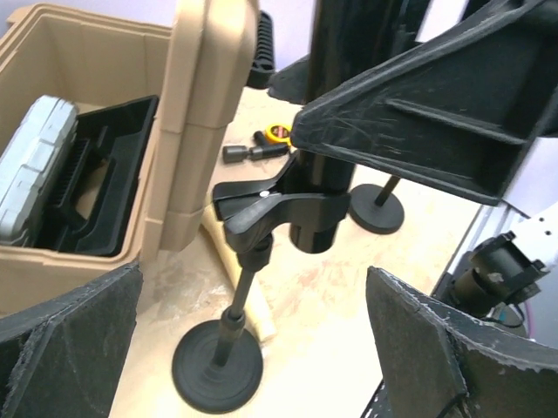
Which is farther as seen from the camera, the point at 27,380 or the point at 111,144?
the point at 111,144

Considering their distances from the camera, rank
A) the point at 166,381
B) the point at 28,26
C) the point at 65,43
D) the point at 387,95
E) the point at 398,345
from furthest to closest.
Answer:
the point at 65,43
the point at 28,26
the point at 166,381
the point at 387,95
the point at 398,345

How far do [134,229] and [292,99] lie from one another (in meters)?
0.211

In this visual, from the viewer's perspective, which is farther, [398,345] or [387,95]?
[387,95]

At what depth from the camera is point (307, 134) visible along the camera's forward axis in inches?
5.46

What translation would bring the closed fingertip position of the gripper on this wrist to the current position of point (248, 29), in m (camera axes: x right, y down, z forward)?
(-0.006, -0.119, 0.047)

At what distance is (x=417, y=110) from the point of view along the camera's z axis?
134 mm

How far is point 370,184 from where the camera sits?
0.712m

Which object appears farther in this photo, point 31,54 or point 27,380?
point 31,54

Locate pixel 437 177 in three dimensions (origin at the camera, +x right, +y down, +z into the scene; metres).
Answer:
(0.061, -0.012, 0.145)

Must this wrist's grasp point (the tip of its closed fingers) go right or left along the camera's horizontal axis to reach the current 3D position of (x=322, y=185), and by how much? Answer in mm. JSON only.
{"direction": "right", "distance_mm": 34}

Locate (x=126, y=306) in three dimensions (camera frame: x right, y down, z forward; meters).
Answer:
(-0.053, 0.034, 0.129)

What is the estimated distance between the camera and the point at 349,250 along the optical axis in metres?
0.618

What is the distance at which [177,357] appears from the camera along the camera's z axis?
44.2cm

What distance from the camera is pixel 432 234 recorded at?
2.252ft

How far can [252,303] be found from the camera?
491mm

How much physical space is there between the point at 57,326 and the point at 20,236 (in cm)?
36.4

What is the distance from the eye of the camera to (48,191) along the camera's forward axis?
16.95 inches

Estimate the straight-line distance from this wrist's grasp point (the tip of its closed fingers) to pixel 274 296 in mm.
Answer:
398

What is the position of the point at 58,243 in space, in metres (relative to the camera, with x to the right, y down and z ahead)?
(-0.262, 0.041, 0.440)

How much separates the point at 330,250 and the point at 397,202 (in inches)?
7.06

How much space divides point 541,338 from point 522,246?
0.693ft

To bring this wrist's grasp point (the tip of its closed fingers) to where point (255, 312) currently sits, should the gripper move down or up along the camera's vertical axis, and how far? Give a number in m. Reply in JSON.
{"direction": "down", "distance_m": 0.109}

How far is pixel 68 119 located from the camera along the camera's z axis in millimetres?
455

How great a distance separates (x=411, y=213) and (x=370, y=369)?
0.322 meters

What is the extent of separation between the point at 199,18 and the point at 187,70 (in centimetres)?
2.4

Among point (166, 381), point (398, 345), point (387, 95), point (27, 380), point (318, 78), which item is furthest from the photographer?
point (166, 381)
